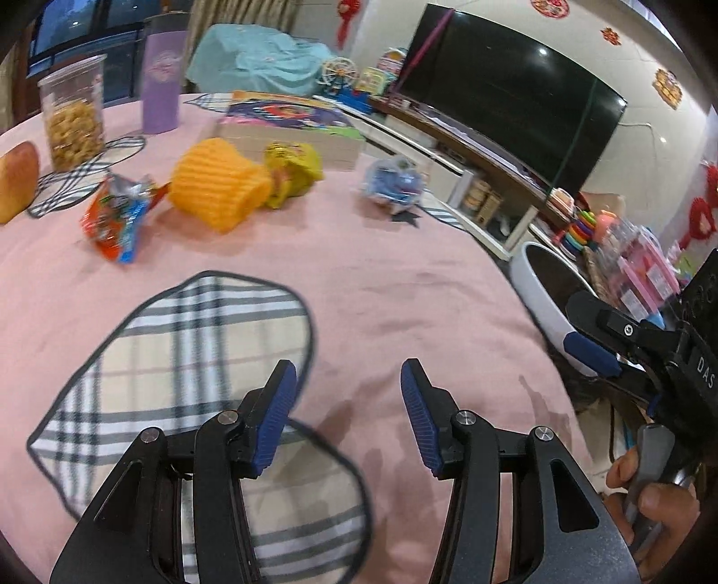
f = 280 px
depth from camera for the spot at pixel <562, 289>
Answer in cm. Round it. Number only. 34
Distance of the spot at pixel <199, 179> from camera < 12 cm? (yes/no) no
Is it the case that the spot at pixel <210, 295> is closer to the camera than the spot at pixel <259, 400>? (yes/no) no
